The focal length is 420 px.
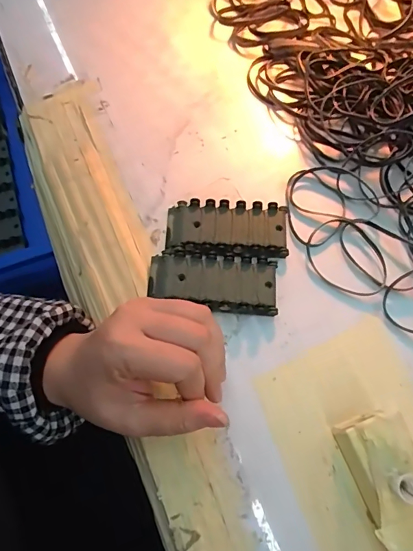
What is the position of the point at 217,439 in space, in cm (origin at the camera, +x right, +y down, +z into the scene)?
(0.7, 11.4, 28.7)

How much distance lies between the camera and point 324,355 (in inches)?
12.12

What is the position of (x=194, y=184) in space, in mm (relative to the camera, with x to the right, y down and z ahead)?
(-10, -80, 363)

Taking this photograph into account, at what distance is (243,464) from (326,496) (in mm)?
58

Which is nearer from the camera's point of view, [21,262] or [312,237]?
[312,237]

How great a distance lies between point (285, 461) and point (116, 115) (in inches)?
13.04

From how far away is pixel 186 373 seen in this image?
0.749ft

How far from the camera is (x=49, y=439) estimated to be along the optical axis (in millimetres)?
290

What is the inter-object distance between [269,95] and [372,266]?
18.8 centimetres

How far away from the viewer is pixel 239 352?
0.306 meters

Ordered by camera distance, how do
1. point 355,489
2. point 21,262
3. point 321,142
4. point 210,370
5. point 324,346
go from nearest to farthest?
point 210,370
point 355,489
point 324,346
point 321,142
point 21,262

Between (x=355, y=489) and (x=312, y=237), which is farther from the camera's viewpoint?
(x=312, y=237)

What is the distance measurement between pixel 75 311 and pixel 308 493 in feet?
0.668

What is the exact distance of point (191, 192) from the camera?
360 mm

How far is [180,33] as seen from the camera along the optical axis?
0.431 meters

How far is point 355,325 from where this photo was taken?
31.5 centimetres

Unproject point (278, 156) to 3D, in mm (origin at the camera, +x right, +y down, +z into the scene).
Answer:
(65, -106, 373)

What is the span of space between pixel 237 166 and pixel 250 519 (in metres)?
0.274

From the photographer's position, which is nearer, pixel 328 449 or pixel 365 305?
pixel 328 449

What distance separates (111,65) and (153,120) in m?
0.089

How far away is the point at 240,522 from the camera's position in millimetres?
269

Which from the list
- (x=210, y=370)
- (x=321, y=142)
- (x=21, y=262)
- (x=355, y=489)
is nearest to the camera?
(x=210, y=370)

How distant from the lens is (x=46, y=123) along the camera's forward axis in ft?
1.286
